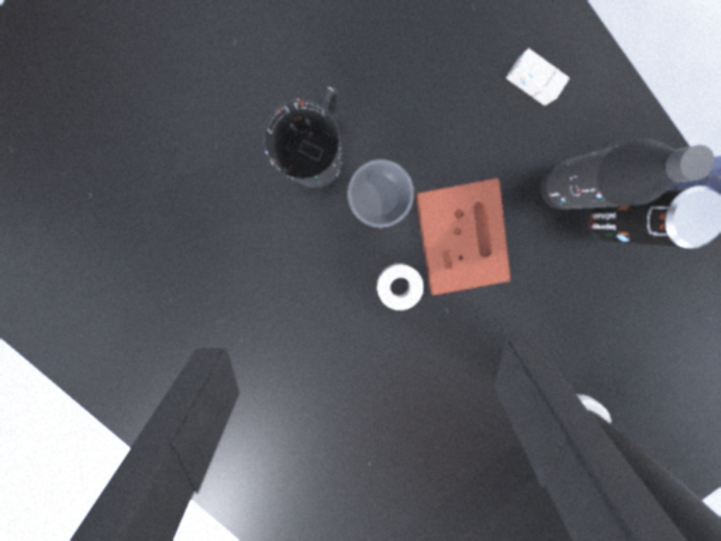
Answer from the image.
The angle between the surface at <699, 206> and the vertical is 90 degrees.
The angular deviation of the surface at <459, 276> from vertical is 90 degrees.
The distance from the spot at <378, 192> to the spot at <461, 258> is 15.4 centimeters.
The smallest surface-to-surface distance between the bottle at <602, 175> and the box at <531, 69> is 8.0 centimeters.
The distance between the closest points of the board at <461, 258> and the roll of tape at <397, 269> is 1.4 centimeters.
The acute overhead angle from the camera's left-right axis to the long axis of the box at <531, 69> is 32 degrees.
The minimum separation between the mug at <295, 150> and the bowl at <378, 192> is 2.1 centimeters.
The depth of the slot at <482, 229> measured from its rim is 1.1 centimeters.
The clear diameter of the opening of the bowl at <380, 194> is 8.0 centimeters.
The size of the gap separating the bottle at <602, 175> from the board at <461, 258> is 6.4 centimeters.
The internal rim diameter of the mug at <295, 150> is 7.9 centimeters.
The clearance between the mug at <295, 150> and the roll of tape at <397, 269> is 14.6 centimeters.
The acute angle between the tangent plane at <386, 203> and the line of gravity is 89 degrees.
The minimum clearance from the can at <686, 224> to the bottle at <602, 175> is 1.9 centimeters.
